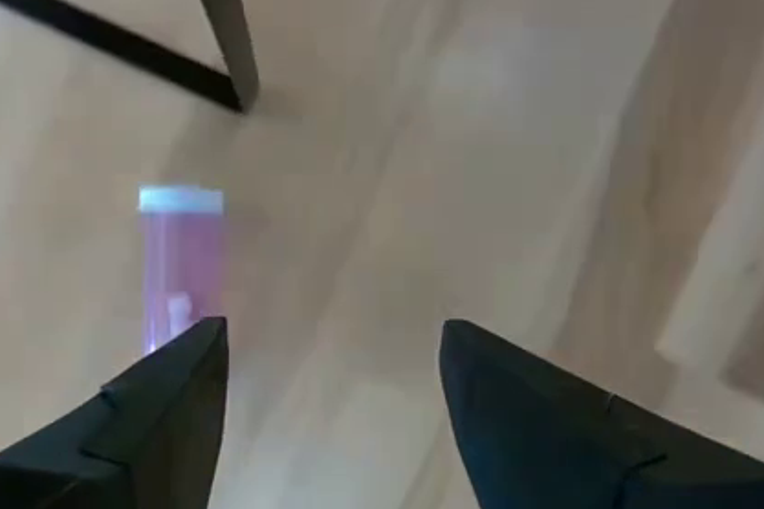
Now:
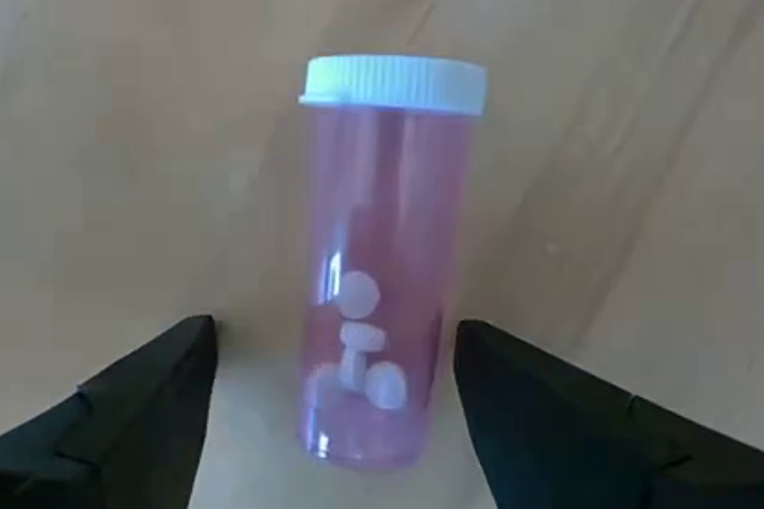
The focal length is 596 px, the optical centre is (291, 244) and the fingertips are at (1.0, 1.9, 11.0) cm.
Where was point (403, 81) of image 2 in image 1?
[185, 198]
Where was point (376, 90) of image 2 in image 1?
[172, 203]
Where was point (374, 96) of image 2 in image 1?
[171, 207]
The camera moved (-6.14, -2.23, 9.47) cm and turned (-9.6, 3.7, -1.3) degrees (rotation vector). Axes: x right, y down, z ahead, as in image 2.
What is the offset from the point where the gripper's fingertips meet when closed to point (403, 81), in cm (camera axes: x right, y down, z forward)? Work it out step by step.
In image 1: (185, 198)
Lens distortion: small
Without the rotation = (185, 198) rotated by (9.6, -3.7, 1.3) degrees = (143, 91)
Disparity in x = 143 − 403 = -260 px
Pixels from centre = 143 − 291 = -148 px
Depth = (focal length × move right − pixels from centre × move ahead) ÷ disparity = (596 × (-6.14) − (-148) × 9.47) ÷ (-260) = (-3659.44 − (-1401.56)) ÷ (-260) = -2257.88 ÷ (-260) = 8.7 cm
Right of the camera = (x − centre x) × depth ÷ focal length = (403 − 291) × 8.7 ÷ 596 = 1.6 cm
Down from the camera = (y − centre y) × depth ÷ focal length = (81 − 244) × 8.7 ÷ 596 = -2.4 cm
From the fingertips = (right, down, depth) − fingertips = (1.6, -2.4, 8.7) − (1.0, 1.9, 11.0) = (0.6, -4.3, -2.3) cm
Between the fingers? no
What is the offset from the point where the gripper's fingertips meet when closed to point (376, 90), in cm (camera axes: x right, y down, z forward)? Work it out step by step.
In image 1: (172, 203)
Lens distortion: small
Without the rotation = (172, 203) rotated by (9.6, -3.7, 1.3) degrees = (130, 96)
Disparity in x = 130 − 376 = -246 px
Pixels from centre = 130 − 291 = -161 px
Depth = (focal length × move right − pixels from centre × move ahead) ÷ disparity = (596 × (-6.14) − (-161) × 9.47) ÷ (-246) = (-3659.44 − (-1524.67)) ÷ (-246) = -2134.77 ÷ (-246) = 8.7 cm
Right of the camera = (x − centre x) × depth ÷ focal length = (376 − 291) × 8.7 ÷ 596 = 1.2 cm
Down from the camera = (y − centre y) × depth ÷ focal length = (90 − 244) × 8.7 ÷ 596 = -2.2 cm
From the fingertips = (right, down, depth) − fingertips = (1.2, -2.2, 8.7) − (1.0, 1.9, 11.0) = (0.2, -4.1, -2.3) cm
Between the fingers? no
